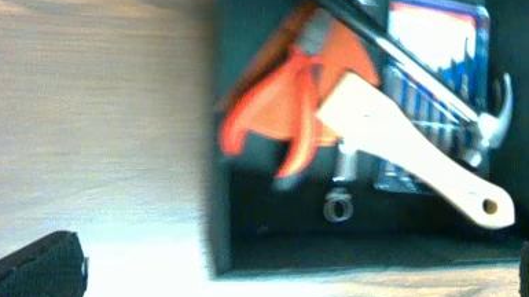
Q: If this photo were flipped left to right, which half would the beige handle at (360, 113) appear in, right or left?
A: Left.
Q: To push the beige handle at (360, 113) off the nearer of the photo's left and right edges, which side of it do I poke, right or left?
A: Left.
